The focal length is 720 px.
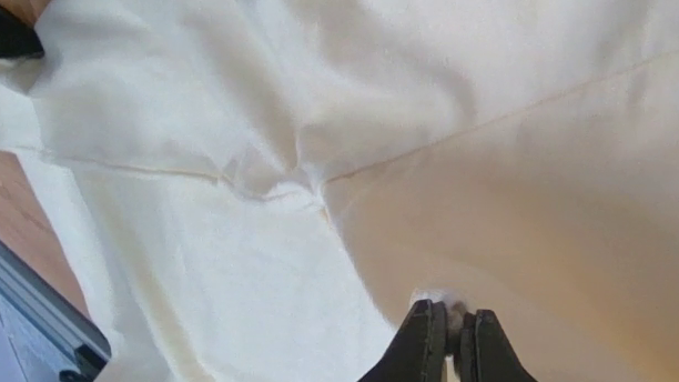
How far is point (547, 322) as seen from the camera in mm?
233

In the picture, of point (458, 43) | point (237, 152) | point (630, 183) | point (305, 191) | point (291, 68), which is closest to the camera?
point (630, 183)

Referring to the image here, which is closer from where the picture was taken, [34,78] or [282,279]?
[282,279]

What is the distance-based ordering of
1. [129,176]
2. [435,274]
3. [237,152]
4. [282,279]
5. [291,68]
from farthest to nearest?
[129,176]
[282,279]
[237,152]
[291,68]
[435,274]

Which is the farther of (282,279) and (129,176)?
(129,176)

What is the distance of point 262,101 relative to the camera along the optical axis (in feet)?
0.999

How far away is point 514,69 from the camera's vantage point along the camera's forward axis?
0.210m

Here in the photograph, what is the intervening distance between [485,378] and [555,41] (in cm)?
12.6

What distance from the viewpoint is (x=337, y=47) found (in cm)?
26.5

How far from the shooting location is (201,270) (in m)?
0.432

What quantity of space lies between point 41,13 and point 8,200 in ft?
0.914

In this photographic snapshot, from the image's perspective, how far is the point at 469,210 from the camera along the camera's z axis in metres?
0.249

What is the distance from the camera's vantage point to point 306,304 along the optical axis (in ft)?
1.191

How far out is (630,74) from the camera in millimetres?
183

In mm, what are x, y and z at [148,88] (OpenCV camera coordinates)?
(-88, -48, 362)

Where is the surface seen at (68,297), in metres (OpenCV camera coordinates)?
(-0.230, 0.093, 0.659)

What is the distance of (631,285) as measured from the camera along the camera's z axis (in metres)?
0.210

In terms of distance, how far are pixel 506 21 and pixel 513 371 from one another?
0.432 feet

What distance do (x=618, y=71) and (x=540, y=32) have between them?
0.026 m

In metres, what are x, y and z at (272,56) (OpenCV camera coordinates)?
(-0.025, -0.052, 0.291)

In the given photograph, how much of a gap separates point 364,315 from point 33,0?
0.866 ft

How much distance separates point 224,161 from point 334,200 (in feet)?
0.255

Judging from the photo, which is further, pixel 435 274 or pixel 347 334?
pixel 347 334
